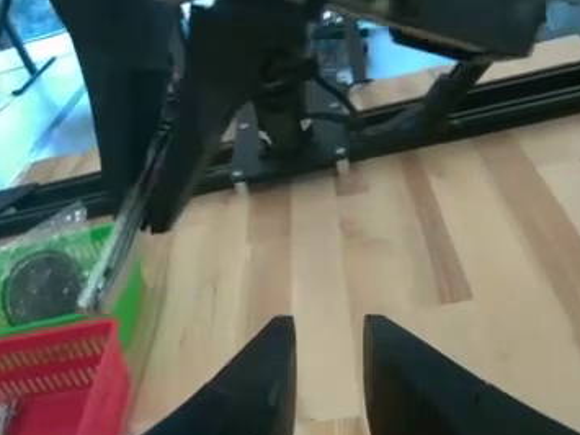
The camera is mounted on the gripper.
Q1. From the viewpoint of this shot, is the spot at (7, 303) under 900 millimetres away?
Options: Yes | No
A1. Yes

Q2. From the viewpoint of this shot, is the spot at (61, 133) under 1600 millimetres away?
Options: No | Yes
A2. No

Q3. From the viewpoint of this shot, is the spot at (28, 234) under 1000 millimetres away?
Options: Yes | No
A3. Yes

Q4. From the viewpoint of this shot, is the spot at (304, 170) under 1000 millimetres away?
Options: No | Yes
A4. Yes

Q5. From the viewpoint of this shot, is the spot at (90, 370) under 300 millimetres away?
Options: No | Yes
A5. No

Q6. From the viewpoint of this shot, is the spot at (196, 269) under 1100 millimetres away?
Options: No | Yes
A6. Yes

